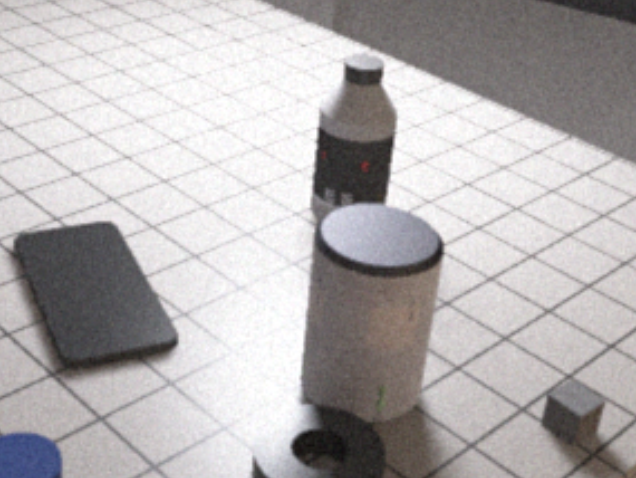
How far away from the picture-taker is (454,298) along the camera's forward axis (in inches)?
29.93

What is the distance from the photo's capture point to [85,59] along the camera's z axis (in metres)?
1.06

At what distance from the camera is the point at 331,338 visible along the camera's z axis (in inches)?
24.12

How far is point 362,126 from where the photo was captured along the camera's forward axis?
783 millimetres

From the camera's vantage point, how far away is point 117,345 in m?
0.67

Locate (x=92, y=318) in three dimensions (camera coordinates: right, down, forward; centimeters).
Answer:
(-14.3, 5.0, 69.0)

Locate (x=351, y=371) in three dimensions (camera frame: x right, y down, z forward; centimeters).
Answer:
(1.9, 7.4, 61.7)

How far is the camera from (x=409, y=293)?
592 mm

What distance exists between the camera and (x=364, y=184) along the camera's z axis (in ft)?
2.66

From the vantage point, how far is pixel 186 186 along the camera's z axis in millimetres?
862

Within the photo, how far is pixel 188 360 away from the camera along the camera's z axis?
0.68 metres
